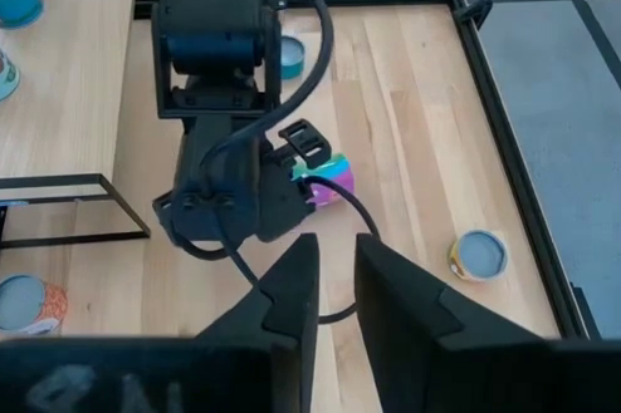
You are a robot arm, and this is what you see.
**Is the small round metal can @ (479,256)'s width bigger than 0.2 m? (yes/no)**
no

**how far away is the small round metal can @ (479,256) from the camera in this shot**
0.521 m

